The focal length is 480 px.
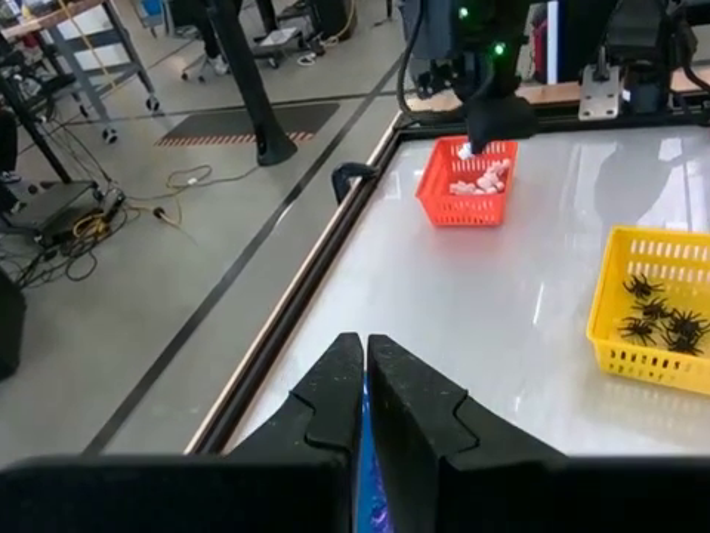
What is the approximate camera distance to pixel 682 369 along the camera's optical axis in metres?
0.38

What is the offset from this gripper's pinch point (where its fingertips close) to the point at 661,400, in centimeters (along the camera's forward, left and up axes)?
(29.6, -24.8, -8.9)

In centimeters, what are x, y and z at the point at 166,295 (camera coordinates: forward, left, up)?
(220.1, 89.2, -13.6)

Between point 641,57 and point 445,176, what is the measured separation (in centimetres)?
28.6

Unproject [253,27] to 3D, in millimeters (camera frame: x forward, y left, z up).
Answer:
(5056, 1088, 2552)

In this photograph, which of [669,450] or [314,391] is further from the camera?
[669,450]

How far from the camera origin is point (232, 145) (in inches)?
132.88

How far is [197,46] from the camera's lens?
5.60m

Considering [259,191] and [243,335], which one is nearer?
[243,335]

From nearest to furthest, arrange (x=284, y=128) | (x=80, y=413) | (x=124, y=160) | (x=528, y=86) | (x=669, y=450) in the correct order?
1. (x=669, y=450)
2. (x=528, y=86)
3. (x=80, y=413)
4. (x=284, y=128)
5. (x=124, y=160)

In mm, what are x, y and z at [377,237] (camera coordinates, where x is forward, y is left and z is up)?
(667, -30, 40)

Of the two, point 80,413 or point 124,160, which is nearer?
point 80,413

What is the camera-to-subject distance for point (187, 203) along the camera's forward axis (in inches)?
112.67

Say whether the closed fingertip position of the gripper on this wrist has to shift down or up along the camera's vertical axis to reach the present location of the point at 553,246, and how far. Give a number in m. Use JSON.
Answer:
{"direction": "up", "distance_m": 0.043}

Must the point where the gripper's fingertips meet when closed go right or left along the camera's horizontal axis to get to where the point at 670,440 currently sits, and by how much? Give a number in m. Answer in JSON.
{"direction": "right", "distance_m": 0.240}

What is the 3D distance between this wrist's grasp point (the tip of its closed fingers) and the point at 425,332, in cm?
42.0

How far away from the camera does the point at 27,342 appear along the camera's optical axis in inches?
85.60

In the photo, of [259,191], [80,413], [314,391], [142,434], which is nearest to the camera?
[314,391]

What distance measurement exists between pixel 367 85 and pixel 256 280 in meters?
2.14

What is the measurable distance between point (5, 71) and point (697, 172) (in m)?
3.38

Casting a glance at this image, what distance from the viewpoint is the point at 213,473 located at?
34 mm

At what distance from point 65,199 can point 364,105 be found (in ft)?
6.91

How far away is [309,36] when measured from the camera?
474.2 centimetres

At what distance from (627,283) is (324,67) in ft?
13.53

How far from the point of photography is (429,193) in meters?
0.65

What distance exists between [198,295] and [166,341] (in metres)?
0.27

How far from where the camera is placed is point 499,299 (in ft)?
1.74
